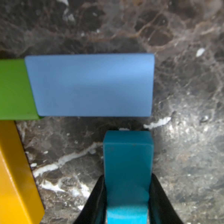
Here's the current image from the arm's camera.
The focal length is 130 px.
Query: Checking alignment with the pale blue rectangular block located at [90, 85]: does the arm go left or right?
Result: left
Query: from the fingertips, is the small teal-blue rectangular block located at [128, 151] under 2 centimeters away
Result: no
